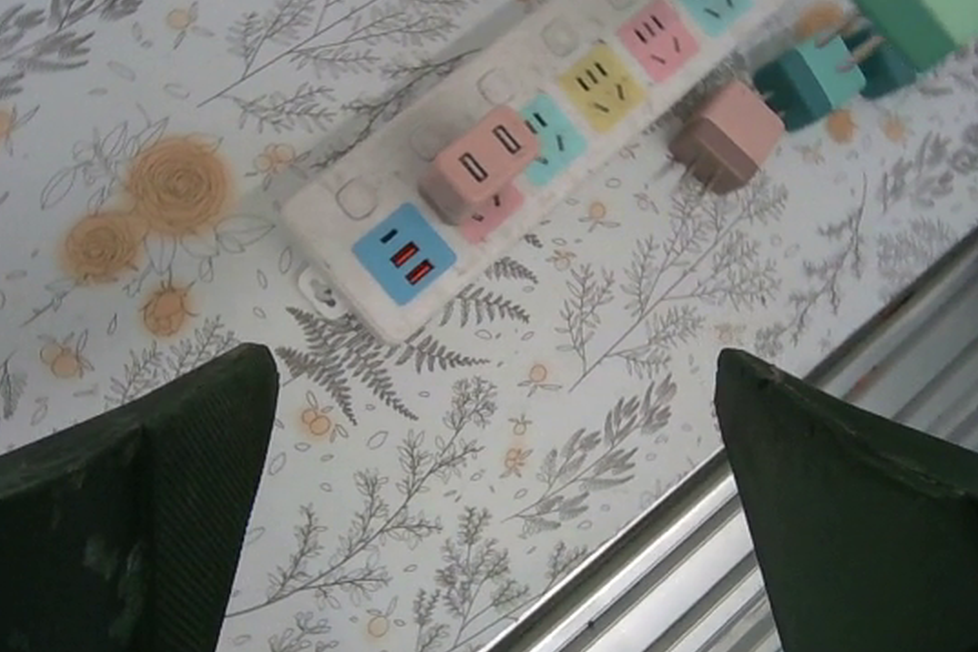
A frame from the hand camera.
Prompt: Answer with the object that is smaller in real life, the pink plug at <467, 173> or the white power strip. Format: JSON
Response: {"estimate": "pink plug"}

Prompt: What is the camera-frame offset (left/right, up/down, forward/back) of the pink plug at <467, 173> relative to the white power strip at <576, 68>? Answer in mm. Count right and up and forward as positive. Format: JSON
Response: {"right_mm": -50, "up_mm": -60, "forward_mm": -68}

